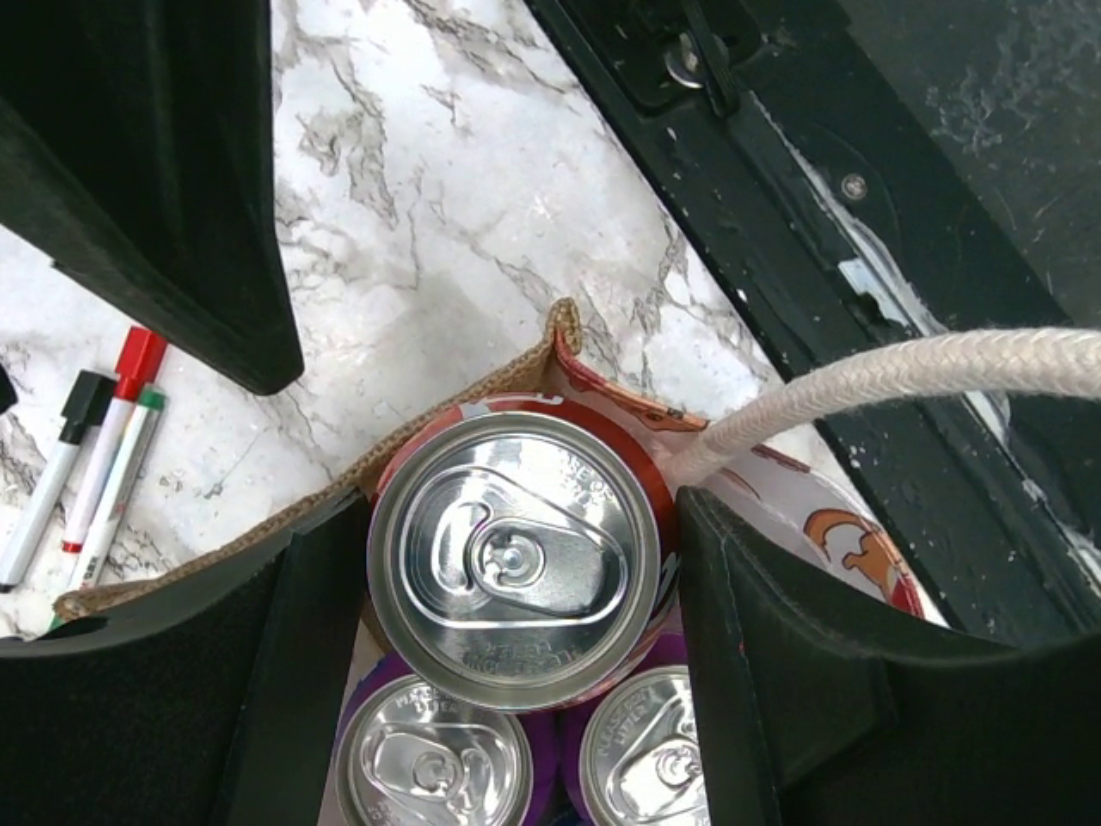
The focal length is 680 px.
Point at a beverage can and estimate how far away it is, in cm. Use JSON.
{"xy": [522, 560], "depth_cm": 12.2}
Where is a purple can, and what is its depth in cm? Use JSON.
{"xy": [422, 756], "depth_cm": 18.1}
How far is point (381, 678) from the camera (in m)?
0.19
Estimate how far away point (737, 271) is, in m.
0.32
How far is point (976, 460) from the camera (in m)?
0.30
